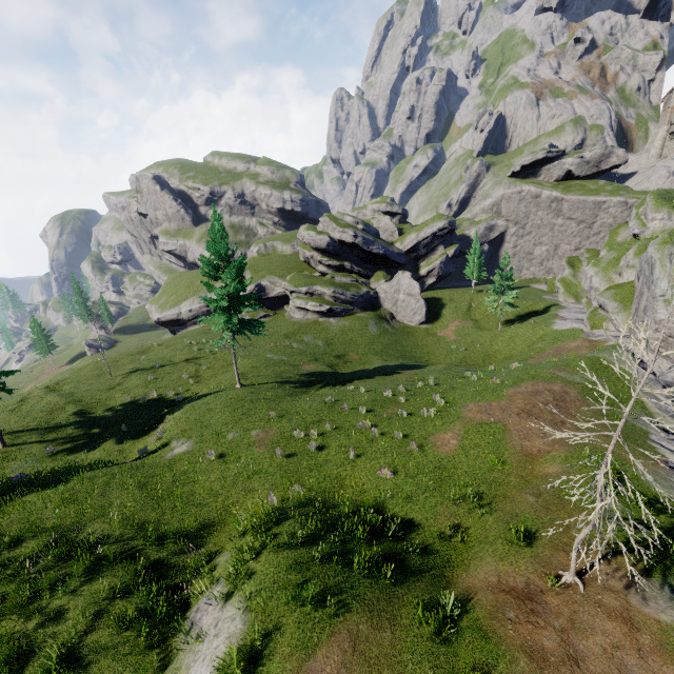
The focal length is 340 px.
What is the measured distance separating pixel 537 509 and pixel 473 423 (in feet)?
22.1

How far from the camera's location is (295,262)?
62.2 metres

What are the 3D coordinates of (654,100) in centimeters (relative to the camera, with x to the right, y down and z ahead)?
(7367, -5485, 7819)

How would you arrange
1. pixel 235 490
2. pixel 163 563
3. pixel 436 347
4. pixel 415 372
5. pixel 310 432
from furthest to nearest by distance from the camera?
1. pixel 436 347
2. pixel 415 372
3. pixel 310 432
4. pixel 235 490
5. pixel 163 563

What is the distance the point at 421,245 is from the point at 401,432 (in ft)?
157

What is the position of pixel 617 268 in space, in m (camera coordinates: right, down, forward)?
(32.82, -8.07, 39.41)

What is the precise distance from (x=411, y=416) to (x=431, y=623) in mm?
13626

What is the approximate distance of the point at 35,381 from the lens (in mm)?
65250

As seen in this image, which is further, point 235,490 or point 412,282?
point 412,282

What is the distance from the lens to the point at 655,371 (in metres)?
24.3

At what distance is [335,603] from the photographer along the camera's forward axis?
10.0 meters

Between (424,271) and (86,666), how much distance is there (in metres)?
60.9

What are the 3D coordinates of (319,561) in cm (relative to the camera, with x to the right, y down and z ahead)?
(-60, 772, 1158)

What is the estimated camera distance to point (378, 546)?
1297 centimetres

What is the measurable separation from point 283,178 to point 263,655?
8202 cm

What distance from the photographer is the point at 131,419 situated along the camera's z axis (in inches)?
1132

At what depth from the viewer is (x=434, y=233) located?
6056cm

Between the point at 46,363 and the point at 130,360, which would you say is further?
the point at 46,363

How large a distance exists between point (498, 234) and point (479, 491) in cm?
6463

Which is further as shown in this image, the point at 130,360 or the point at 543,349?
the point at 130,360

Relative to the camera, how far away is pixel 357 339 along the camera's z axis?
47344 mm

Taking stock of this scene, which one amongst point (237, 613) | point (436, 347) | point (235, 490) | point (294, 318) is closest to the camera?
point (237, 613)

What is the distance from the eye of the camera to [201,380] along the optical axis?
35250 millimetres
